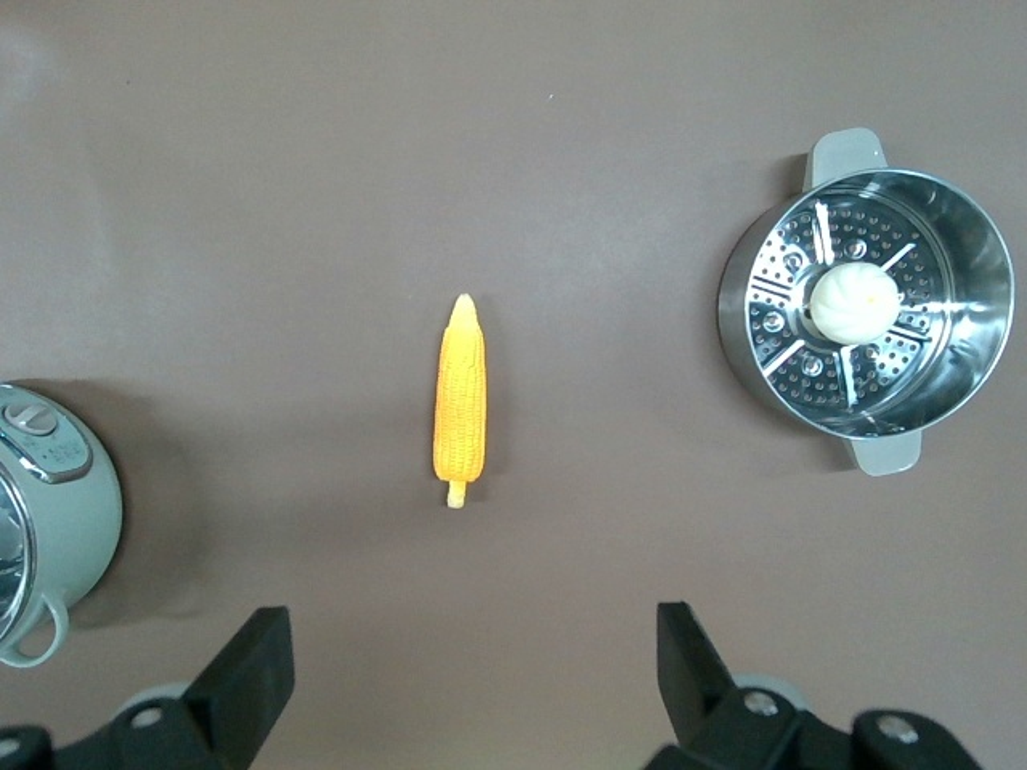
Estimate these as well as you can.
> How wide is the corn from the gripper's point of view in inches? Just the number.
1.8
> How far off is the corn located at (x=458, y=457) from the lid located at (x=16, y=530) in inches? Just the number.
14.5
> How long is the corn, measured along its longest visible side in inches? Just the number.
8.1
> how far away is the corn from the camera in this shot
Answer in inches. Just the number.
23.3
